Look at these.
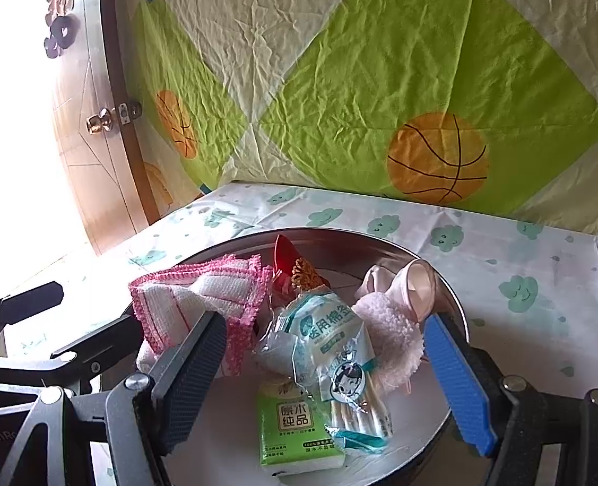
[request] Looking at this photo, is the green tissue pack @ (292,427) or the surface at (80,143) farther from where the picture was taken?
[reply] the surface at (80,143)
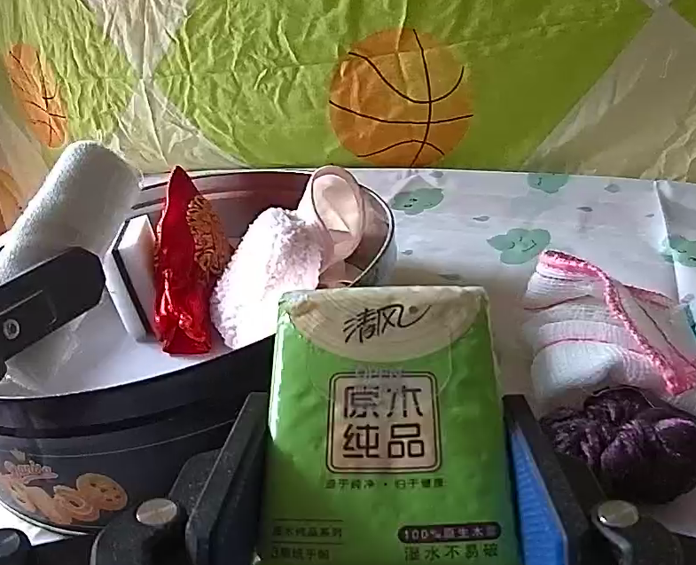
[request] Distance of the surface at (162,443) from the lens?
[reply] ~0.171 metres
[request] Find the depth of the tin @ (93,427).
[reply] ~0.162 metres
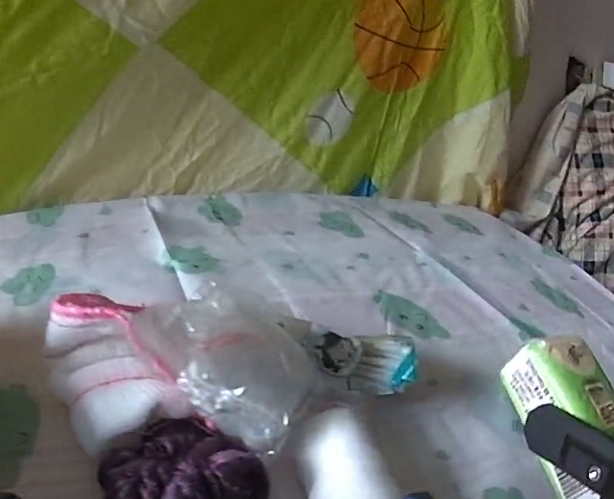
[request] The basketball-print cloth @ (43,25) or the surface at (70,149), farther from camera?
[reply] the surface at (70,149)
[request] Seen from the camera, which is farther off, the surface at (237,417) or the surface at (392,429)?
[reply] the surface at (392,429)
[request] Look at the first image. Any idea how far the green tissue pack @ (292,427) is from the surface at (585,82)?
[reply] ~0.448 metres
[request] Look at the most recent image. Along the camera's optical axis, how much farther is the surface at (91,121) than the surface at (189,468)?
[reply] ~0.273 metres
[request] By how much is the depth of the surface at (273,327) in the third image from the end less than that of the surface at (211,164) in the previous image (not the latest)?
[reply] 0.428 metres
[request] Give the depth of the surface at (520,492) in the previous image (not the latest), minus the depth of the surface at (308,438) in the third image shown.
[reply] -0.080 metres
